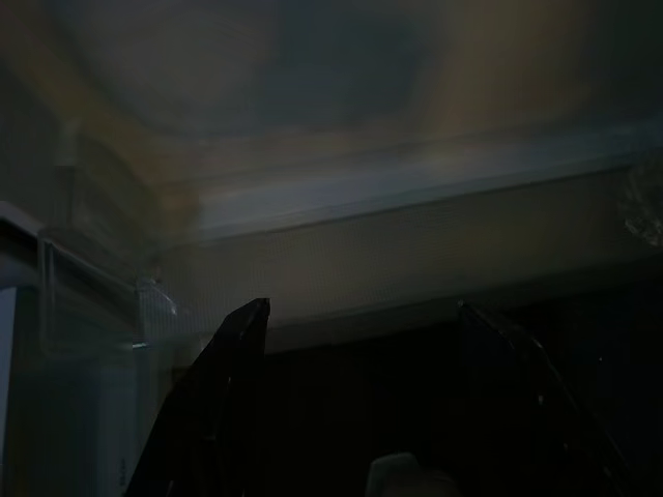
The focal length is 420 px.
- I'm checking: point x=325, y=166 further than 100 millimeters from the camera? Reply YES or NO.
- YES.
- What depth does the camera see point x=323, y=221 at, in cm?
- 24.1 centimeters.
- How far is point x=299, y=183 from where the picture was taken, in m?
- 0.237 meters.
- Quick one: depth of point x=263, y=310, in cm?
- 10.9 centimeters.
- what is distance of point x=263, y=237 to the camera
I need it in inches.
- 9.3 inches.
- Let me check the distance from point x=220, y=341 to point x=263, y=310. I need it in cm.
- 2.4 centimeters.
